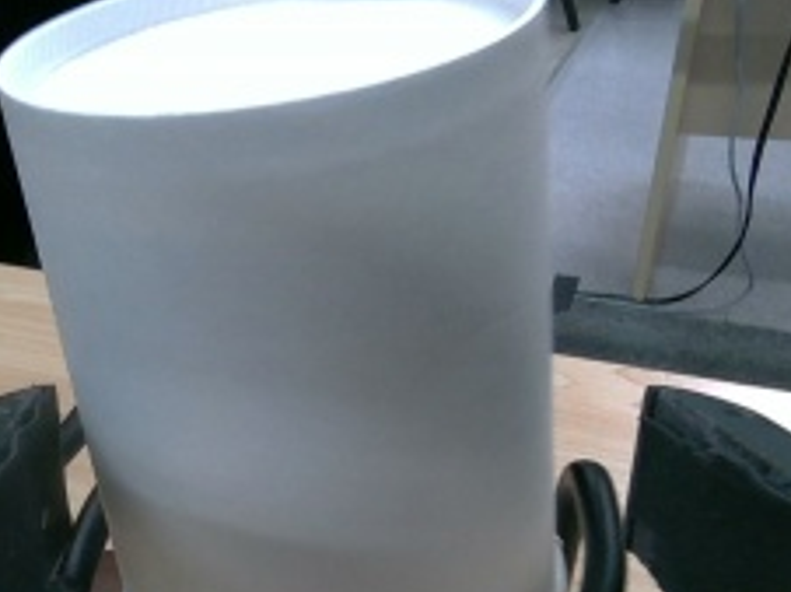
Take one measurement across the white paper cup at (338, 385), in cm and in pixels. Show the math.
Real span ~ 5.4 cm
Opposite edges: (78, 392), (547, 381)
Span in the image = sqrt((547 - 78)**2 + (392 - 381)**2) = 469 px
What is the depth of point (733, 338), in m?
1.353
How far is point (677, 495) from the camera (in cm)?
8.7
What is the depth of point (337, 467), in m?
0.079
